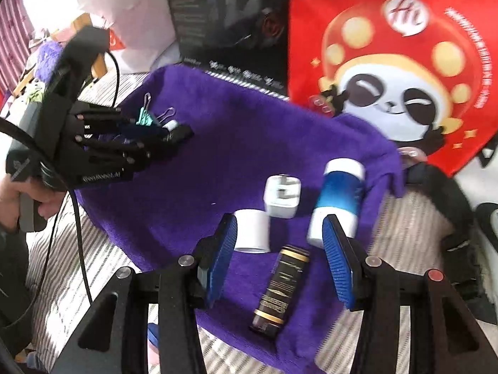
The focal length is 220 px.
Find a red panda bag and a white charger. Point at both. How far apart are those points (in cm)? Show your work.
Red panda bag: at (423, 28), depth ≈ 11.5 cm
White charger: at (281, 197), depth ≈ 17.1 cm
Gap in the image plane ≈ 16.9 cm
Depth gap = 17.1 − 11.5 = 5.6 cm
Distance = √(gap in the image plane² + depth gap²) = √(16.9² + 5.6²) = 17.8 cm
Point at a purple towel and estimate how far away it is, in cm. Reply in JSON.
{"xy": [250, 136], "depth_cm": 23.7}
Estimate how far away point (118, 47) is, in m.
0.247
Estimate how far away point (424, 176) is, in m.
0.192
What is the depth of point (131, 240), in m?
0.154
